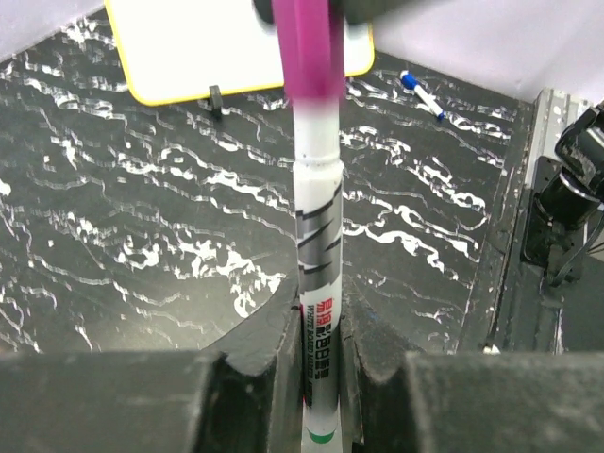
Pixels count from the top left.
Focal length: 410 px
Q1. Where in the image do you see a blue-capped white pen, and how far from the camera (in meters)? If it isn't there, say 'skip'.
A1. (423, 94), 0.63 m

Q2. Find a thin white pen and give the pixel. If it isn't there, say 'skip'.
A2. (319, 217)

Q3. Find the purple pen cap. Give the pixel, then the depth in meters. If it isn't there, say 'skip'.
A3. (310, 47), 0.07 m

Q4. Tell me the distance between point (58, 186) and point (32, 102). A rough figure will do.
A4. 0.16 m

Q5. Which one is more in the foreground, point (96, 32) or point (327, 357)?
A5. point (327, 357)

